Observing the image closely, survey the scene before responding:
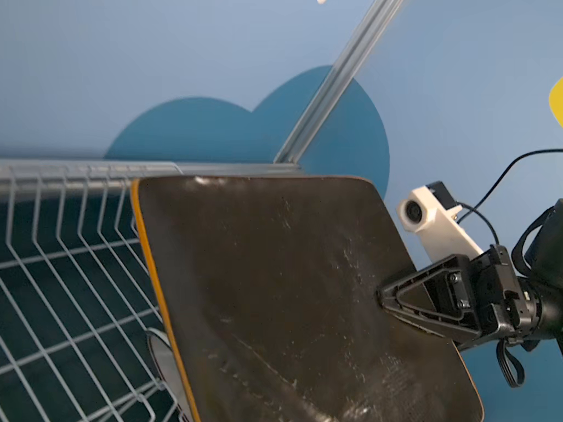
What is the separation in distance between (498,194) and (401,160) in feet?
0.666

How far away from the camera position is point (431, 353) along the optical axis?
25.4 cm

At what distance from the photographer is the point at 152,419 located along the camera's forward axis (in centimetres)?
40.2

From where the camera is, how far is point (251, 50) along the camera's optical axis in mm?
628

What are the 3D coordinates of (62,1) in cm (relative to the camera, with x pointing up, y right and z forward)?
(19.3, -21.4, 42.3)

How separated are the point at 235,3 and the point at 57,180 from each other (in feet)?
1.035

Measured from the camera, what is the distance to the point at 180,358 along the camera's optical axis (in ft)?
0.577

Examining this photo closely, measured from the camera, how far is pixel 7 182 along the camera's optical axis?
0.436m

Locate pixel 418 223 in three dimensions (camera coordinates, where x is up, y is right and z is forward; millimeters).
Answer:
(-12, 126, 323)

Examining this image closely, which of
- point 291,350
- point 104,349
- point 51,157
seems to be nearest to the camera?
point 291,350

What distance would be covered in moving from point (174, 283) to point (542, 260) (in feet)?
0.970

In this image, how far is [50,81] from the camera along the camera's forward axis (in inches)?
18.51

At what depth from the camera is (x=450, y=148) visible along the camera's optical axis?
708 millimetres

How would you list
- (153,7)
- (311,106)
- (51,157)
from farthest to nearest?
(311,106) → (51,157) → (153,7)

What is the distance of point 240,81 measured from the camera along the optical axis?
2.160 feet

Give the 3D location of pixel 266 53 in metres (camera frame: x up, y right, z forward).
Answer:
(0.242, -0.021, 0.655)

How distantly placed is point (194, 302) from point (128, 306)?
33.6cm

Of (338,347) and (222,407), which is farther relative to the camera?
(338,347)

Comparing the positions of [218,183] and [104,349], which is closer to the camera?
[218,183]

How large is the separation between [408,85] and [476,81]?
0.430 feet

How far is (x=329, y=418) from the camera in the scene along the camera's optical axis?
19.4 cm

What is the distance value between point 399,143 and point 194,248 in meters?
0.650

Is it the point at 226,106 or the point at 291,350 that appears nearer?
the point at 291,350
